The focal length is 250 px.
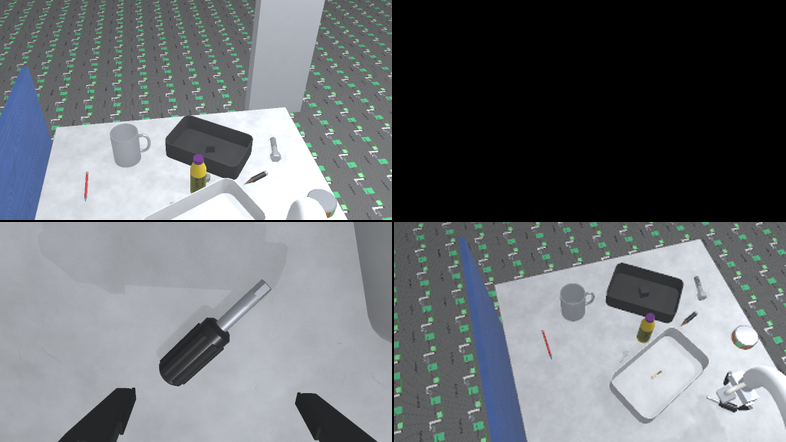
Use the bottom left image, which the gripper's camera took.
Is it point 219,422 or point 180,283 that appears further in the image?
point 219,422

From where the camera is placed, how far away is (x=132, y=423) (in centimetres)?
22.4

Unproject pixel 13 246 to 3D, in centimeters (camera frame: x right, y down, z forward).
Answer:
(-13.0, -6.1, 17.5)

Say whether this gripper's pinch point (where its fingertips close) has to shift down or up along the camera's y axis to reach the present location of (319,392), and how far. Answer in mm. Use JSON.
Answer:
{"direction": "down", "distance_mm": 20}

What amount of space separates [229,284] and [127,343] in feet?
0.302

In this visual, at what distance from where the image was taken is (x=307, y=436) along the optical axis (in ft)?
0.720

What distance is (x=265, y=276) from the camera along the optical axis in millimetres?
174

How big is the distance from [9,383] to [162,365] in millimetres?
144

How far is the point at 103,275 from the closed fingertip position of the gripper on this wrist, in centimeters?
12.2

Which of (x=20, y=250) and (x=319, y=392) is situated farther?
(x=319, y=392)

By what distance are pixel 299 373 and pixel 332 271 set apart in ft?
0.269

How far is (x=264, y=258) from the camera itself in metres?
0.170

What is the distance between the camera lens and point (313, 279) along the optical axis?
0.173 metres

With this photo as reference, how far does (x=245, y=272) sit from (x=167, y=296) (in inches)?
2.32

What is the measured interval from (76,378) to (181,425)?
0.101 meters

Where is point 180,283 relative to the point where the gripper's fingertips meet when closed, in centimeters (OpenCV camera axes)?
(-2.1, -6.5, 6.3)

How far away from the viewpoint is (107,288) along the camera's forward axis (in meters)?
0.182

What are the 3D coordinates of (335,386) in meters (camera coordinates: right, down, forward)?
(0.114, 0.045, 0.201)

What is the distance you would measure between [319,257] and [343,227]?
0.023m

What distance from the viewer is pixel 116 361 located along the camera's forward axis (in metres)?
0.203

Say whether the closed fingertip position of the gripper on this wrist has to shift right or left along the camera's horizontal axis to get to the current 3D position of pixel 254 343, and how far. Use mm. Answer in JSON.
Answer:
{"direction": "right", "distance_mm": 37}

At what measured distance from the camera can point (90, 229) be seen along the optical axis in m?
0.169

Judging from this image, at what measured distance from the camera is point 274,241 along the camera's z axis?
6.53 inches

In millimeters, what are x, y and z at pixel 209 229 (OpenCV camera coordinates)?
(9, -69, 165)

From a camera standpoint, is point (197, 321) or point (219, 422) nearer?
point (197, 321)
